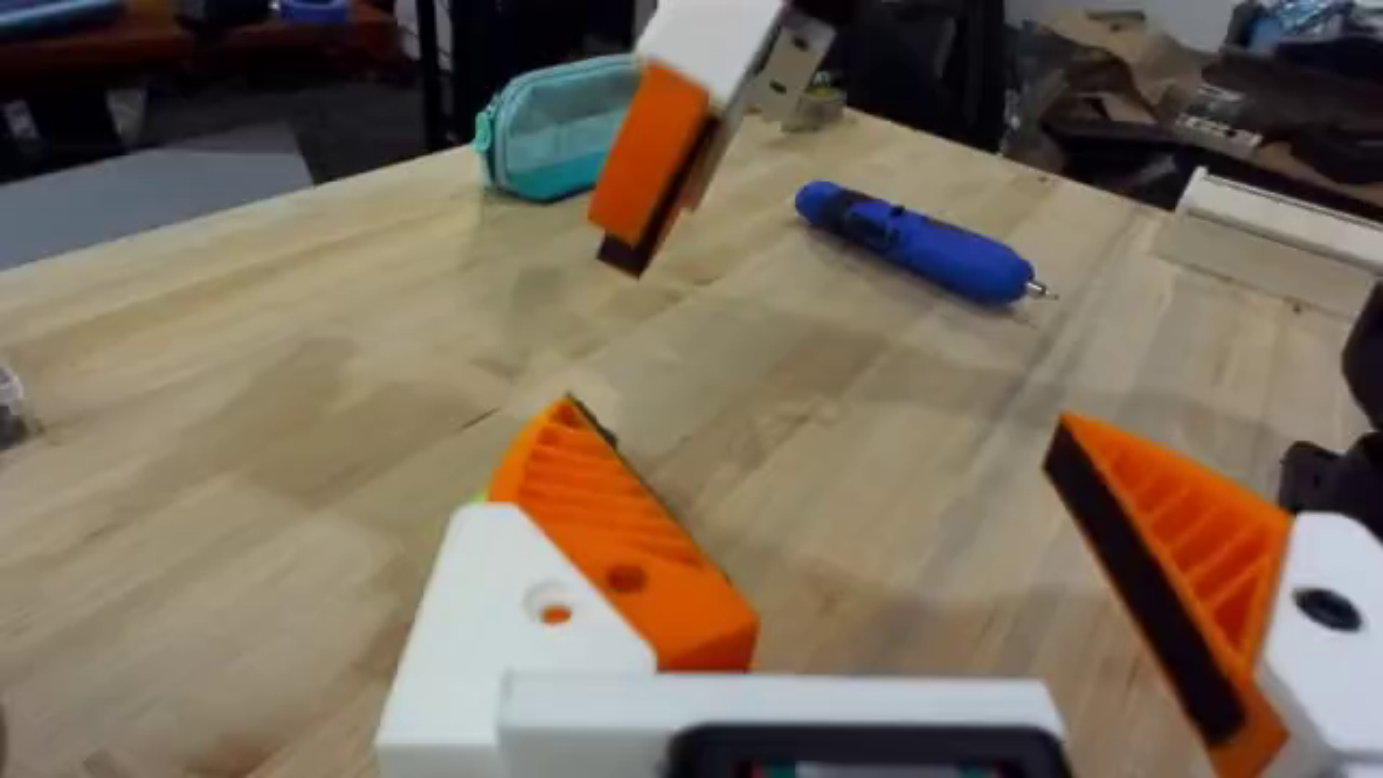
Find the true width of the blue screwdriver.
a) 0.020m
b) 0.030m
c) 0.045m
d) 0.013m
c) 0.045m
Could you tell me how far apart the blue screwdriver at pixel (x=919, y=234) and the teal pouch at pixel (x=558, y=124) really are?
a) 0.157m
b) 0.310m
b) 0.310m
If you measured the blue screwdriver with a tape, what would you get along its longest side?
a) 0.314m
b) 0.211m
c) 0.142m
b) 0.211m
